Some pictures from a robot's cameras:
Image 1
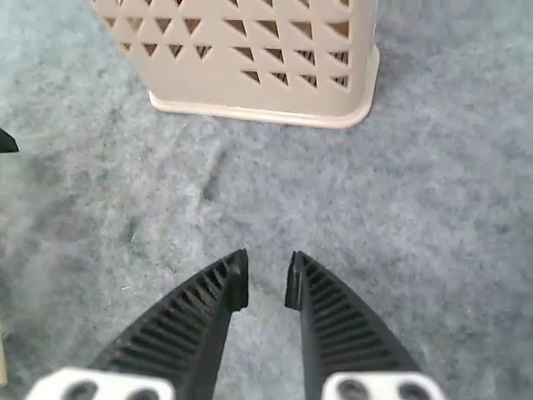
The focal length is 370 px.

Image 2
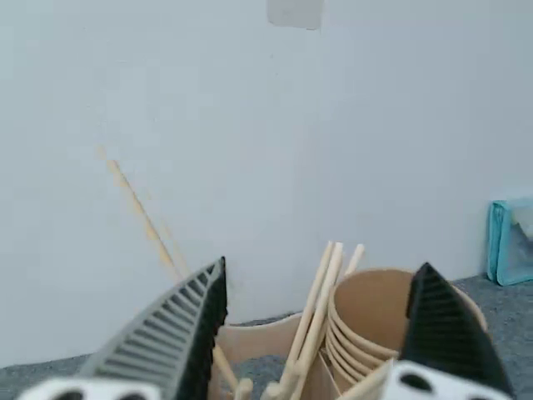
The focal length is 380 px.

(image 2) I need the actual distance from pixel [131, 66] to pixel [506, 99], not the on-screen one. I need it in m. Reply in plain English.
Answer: In the real scene, pixel [131, 66] and pixel [506, 99] are separated by 0.405 m, point to point.
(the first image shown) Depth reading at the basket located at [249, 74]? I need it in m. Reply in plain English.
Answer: The camera depth at the basket located at [249, 74] is 0.200 m.
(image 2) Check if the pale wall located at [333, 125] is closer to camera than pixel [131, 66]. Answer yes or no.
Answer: No
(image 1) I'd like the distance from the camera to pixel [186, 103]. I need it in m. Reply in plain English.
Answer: Relative to the camera, pixel [186, 103] sits at a depth of 0.238 m.
